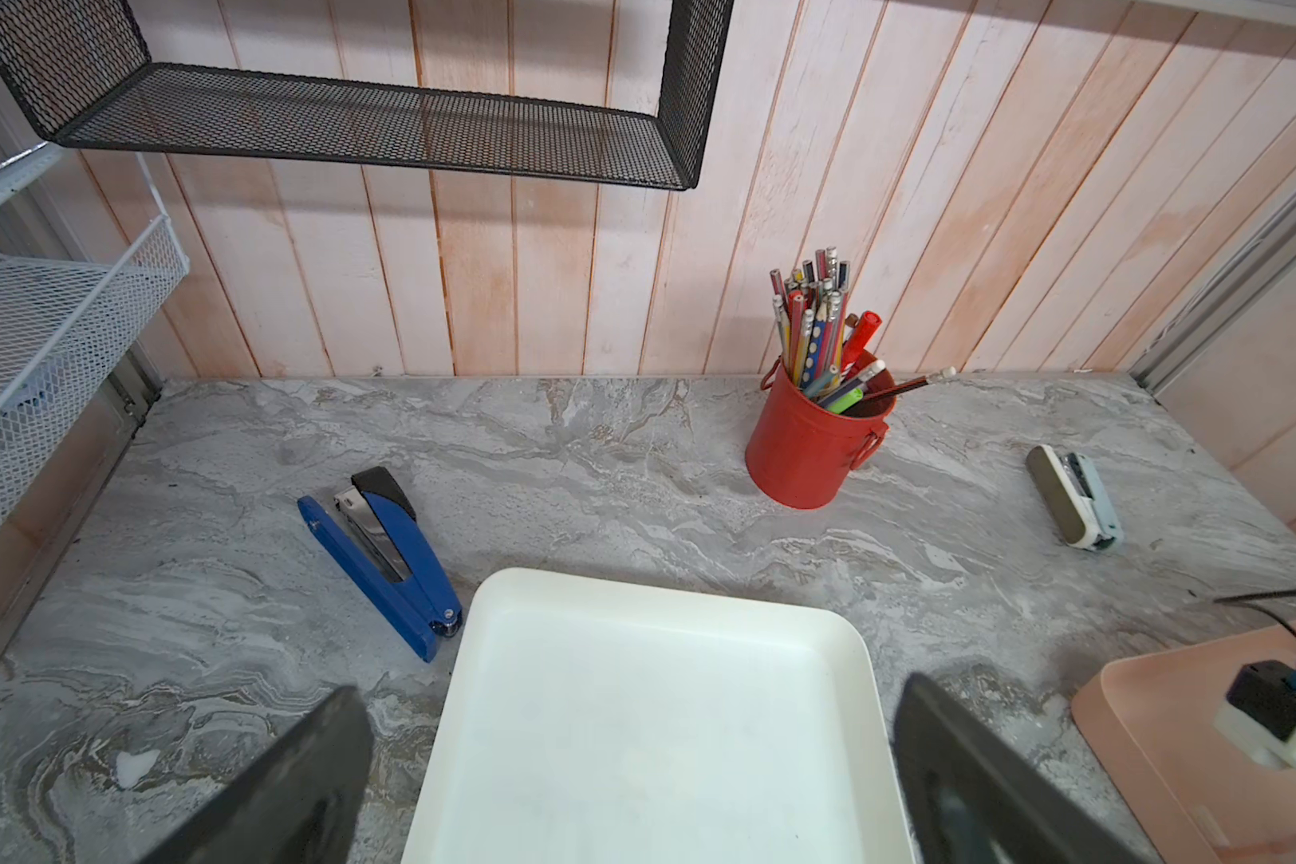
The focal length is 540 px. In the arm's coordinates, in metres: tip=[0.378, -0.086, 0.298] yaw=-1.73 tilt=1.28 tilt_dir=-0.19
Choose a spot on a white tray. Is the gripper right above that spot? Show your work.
White tray: pixel (658, 726)
Spot straight below the gripper: below the image
Offset right in the image ≈ 0.049 m
Offset up in the image ≈ 0.079 m
Image right, in the arm's axes = (cos(yaw), sin(yaw)) = (cos(-1.73), sin(-1.73)) = (-0.159, -0.987)
Image up, in the arm's axes = (-sin(yaw), cos(yaw)) = (0.987, -0.159)
Move = offset right * image right + offset up * image up = 0.049 * (-0.159, -0.987) + 0.079 * (0.987, -0.159) = (0.070, -0.061) m
New position = tip + move = (0.378, -0.086) + (0.070, -0.061) = (0.448, -0.147) m
Distance to move = sqrt(0.070^2 + (-0.061)^2) = 0.093 m
Lined up (within 0.02 m)? 0.093 >= 0.02, so no
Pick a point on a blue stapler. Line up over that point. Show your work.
Blue stapler: pixel (382, 550)
Spot straight below the gripper: below the image
Offset right in the image ≈ -0.150 m
Offset up in the image ≈ 0.173 m
Image right, in the arm's axes = (cos(yaw), sin(yaw)) = (cos(-1.73), sin(-1.73)) = (-0.159, -0.987)
Image up, in the arm's axes = (-sin(yaw), cos(yaw)) = (0.987, -0.159)
Move = offset right * image right + offset up * image up = -0.150 * (-0.159, -0.987) + 0.173 * (0.987, -0.159) = (0.195, 0.121) m
New position = tip + move = (0.378, -0.086) + (0.195, 0.121) = (0.573, 0.035) m
Distance to move = sqrt(0.195^2 + 0.121^2) = 0.229 m
Lined up before moving (within 0.02 m)? 0.229 >= 0.02, so no
